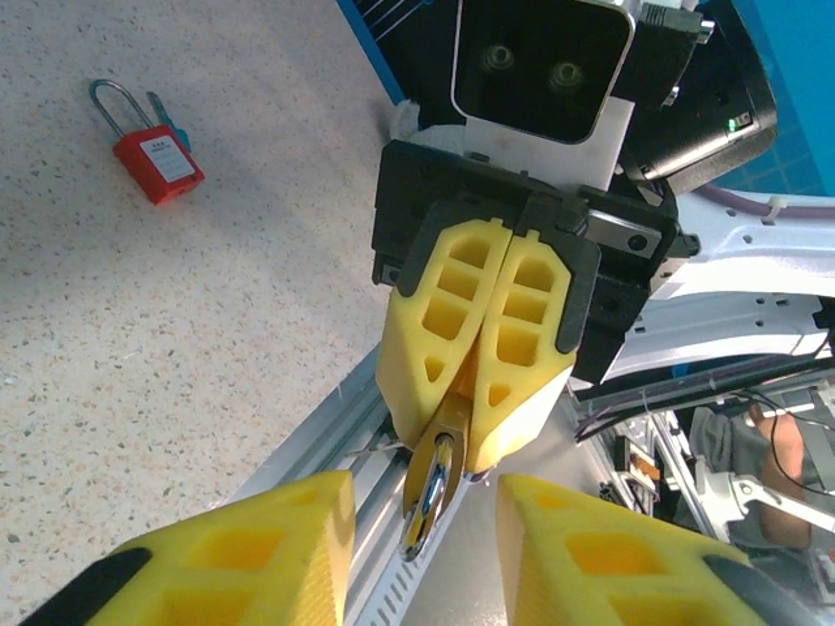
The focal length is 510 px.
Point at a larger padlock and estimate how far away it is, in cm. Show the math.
Location: (151, 153)
Edge pixels: (96, 80), (183, 193)
Size in the image = √((183 − 96)² + (193 − 80)²) = 143 px
Physical size ≈ 9.7 cm
Distance = focal length × physical size / size in the image = 510 × 9.7 / 143 = 34.6 cm
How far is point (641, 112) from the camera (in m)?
0.206
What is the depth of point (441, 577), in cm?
45.5
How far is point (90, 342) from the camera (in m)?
0.290
